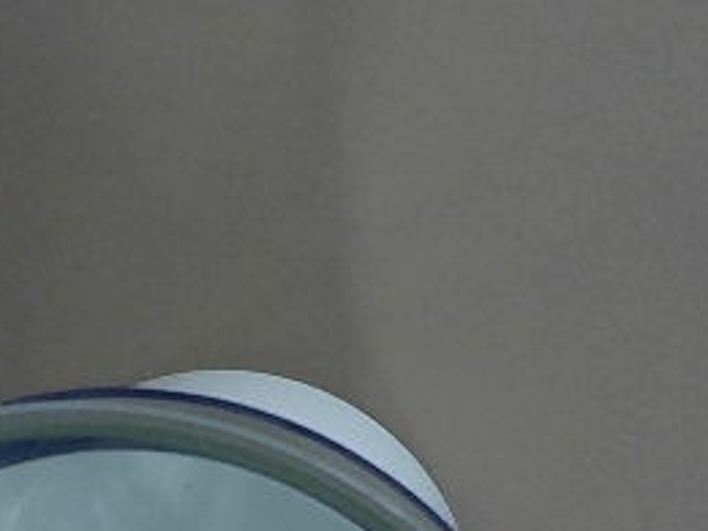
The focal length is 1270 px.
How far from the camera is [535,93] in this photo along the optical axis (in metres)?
0.244

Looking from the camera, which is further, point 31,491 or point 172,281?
point 172,281

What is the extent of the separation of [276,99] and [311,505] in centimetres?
8.9

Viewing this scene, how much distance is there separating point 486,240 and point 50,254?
0.084 meters

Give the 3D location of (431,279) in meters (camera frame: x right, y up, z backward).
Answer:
(0.015, -0.003, -0.245)

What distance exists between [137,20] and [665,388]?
0.125 m

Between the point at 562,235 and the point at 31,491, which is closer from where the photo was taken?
the point at 31,491

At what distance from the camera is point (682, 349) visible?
244mm

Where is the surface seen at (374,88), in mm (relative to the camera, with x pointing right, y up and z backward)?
(4, 34, -245)

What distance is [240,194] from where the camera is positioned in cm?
24.6

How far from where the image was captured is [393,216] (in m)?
0.245

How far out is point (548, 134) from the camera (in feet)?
0.801

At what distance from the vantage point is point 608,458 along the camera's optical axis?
24.5 cm

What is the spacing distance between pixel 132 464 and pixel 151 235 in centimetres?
6.9

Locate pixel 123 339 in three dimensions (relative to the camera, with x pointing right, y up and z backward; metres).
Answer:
(-0.044, -0.014, -0.246)

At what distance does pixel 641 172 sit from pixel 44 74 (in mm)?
117

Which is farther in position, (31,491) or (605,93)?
(605,93)

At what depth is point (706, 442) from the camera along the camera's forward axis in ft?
0.801

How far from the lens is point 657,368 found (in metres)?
0.244

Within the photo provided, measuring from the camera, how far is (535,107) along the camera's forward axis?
244mm
